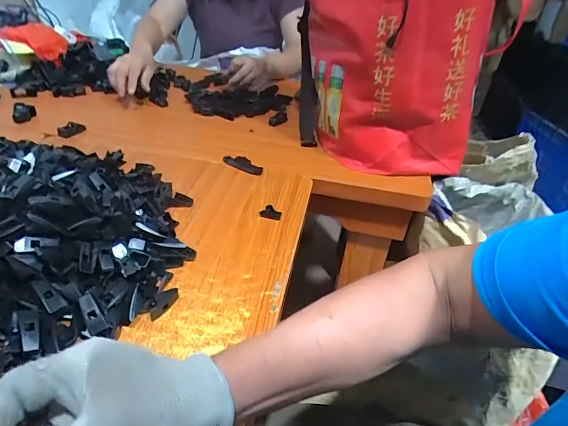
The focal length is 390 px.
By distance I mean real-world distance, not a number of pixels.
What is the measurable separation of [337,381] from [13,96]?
0.916 m

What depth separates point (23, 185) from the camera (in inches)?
16.40

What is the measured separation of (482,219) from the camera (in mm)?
1029

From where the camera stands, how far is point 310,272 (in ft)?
4.532

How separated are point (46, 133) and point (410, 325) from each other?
2.326 ft

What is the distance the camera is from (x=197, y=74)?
40.85 inches

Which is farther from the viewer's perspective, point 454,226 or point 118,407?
point 454,226

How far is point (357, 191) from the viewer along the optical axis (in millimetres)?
680

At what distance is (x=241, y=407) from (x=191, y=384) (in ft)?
0.133

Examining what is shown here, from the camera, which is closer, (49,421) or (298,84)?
(49,421)

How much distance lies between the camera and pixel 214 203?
1.931ft

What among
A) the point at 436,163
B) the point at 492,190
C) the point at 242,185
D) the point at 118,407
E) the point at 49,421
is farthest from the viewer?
the point at 492,190

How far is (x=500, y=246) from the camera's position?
0.951ft

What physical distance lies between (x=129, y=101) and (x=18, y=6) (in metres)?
0.494

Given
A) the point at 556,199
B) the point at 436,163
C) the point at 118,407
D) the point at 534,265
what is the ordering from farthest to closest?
the point at 556,199 > the point at 436,163 > the point at 534,265 > the point at 118,407

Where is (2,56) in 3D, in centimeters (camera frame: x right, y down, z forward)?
(-68.9, -38.3, 93.4)

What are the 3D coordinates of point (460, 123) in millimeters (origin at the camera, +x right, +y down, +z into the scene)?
(295, -149, 668)

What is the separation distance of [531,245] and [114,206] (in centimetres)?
41.1

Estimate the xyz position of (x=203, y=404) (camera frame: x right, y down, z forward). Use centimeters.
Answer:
(-4.8, 11.5, 23.2)

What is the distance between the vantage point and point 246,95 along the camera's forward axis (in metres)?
0.904

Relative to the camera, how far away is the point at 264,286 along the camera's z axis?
465 mm

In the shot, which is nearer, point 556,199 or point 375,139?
point 375,139

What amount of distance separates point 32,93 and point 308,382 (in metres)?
0.911
